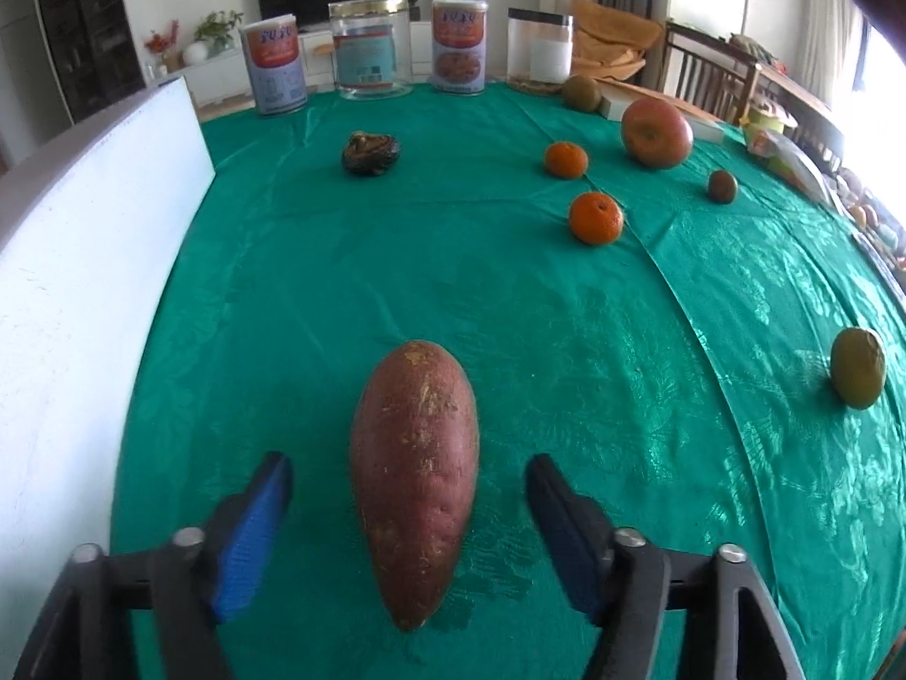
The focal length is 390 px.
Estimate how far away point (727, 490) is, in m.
0.11
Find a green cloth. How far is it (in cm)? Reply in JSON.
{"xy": [664, 358], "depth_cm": 15.2}
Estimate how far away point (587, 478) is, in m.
0.12
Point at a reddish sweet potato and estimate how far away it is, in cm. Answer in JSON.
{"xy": [416, 415], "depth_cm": 10.2}
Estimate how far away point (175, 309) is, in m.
0.19
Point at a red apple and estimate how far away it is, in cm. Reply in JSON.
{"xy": [657, 134], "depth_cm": 23.3}
